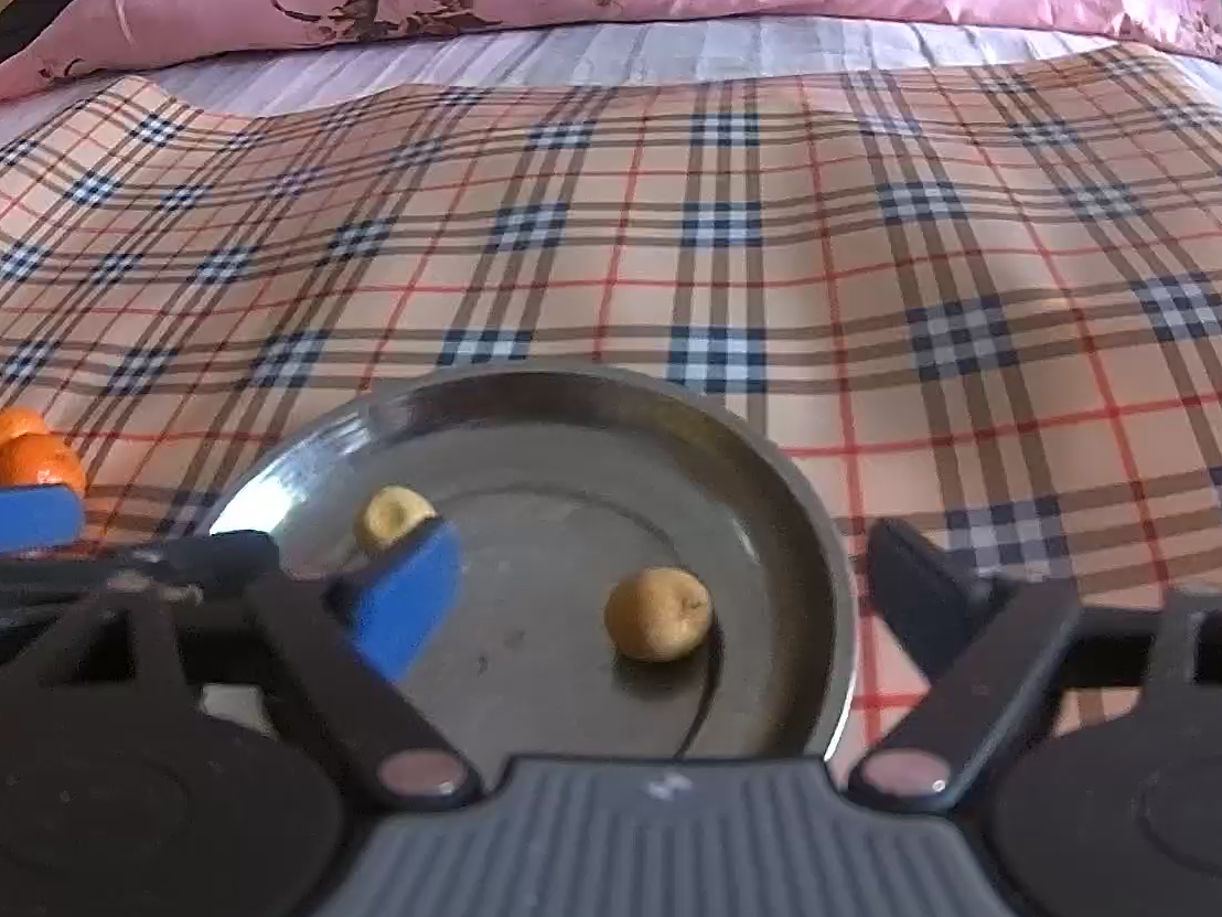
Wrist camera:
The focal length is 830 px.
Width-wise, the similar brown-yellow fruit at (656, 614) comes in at 3.1 cm.
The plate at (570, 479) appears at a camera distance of 29.0 cm.
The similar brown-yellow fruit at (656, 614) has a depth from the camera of 22.3 cm.
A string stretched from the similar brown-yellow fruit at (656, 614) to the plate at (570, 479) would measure 7.9 cm.
